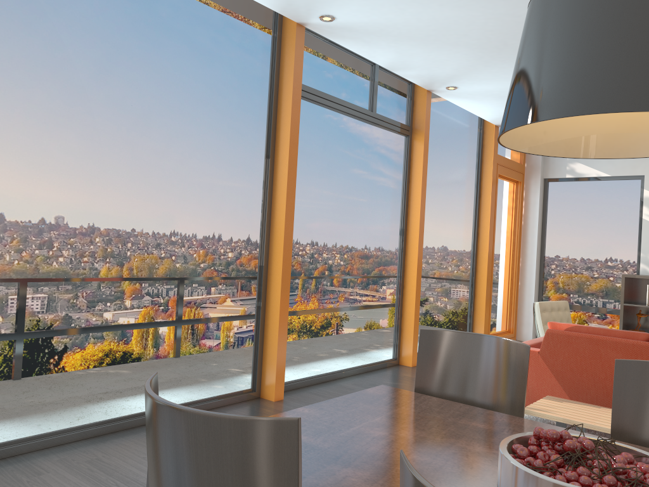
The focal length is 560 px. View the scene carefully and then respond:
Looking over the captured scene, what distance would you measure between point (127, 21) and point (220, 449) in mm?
3387

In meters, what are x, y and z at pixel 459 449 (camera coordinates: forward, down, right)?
(1.69, 0.63, 0.41)

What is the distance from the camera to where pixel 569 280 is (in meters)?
8.62

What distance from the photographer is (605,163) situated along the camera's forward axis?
8305 mm

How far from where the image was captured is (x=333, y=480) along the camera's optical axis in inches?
55.7

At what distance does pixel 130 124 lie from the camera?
375 centimetres

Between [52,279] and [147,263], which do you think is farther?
[147,263]

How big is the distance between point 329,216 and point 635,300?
5046mm

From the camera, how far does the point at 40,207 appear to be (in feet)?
10.9

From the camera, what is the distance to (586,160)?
8472 millimetres

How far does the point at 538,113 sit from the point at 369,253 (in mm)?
4732

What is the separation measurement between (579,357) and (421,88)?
3.65 m

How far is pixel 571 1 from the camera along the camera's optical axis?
4.10ft

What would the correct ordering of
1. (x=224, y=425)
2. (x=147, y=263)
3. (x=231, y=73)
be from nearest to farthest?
(x=224, y=425) < (x=147, y=263) < (x=231, y=73)

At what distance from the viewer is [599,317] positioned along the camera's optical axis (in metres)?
8.33

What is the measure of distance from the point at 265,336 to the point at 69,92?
240 centimetres

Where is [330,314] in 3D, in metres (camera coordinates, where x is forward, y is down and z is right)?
(5.48, 0.74, 0.06)

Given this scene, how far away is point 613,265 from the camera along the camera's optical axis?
8.24 meters

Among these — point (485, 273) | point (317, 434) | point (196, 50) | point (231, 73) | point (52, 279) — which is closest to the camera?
point (317, 434)

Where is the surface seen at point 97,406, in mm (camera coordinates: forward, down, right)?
(3635, 1083, -1465)

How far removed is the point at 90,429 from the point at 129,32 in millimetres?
2589

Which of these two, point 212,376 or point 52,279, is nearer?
point 52,279

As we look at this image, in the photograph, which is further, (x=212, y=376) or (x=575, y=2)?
(x=212, y=376)
